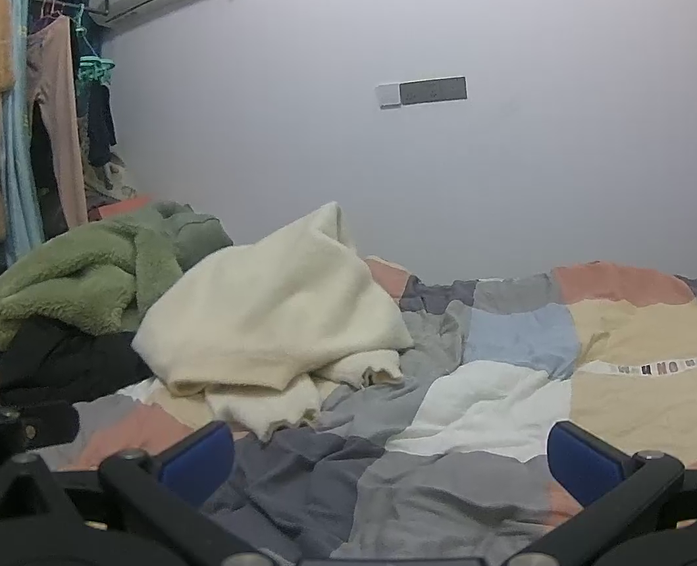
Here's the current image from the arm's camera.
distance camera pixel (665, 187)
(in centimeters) 153.6cm
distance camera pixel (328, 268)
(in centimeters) 67.7cm
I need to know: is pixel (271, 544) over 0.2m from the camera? yes
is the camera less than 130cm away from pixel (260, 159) no
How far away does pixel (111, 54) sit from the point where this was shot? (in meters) 2.281m
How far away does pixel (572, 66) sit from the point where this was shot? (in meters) 1.575m
